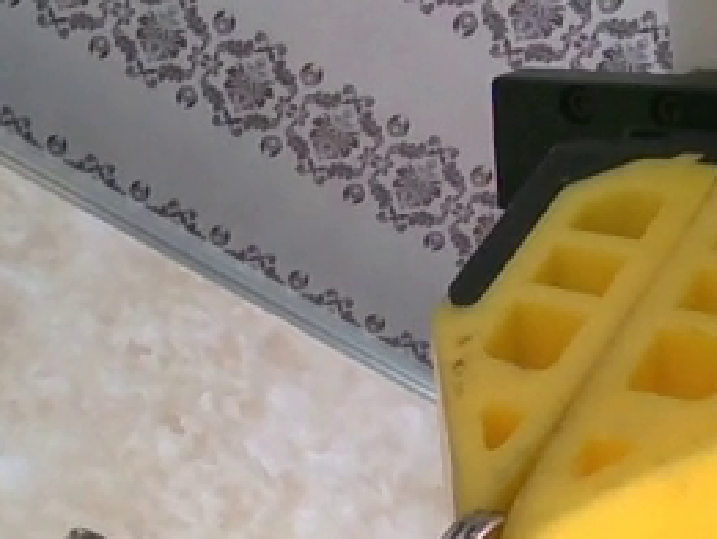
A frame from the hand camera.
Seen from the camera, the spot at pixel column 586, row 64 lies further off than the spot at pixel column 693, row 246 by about 487mm.
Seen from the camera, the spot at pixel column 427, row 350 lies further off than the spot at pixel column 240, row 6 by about 107mm.
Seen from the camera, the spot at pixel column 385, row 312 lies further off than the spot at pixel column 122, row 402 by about 205mm.
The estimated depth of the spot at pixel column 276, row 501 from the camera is 533mm.
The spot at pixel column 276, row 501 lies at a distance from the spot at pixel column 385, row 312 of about 228mm.
